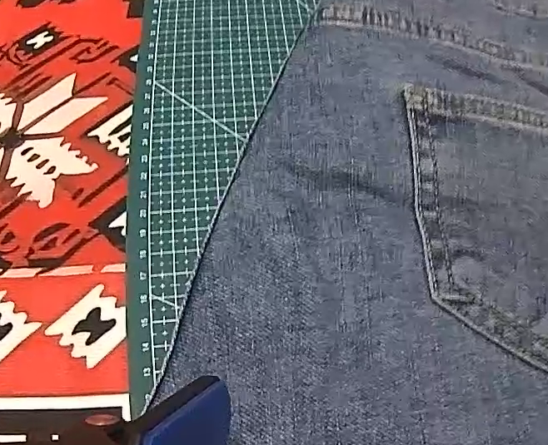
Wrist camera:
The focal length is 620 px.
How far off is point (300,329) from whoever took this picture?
221 mm
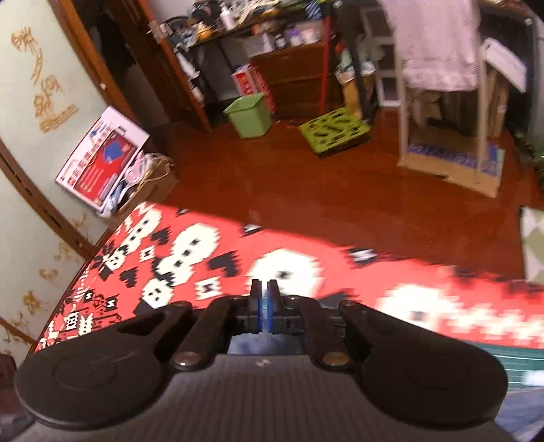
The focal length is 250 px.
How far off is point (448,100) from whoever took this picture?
909 mm
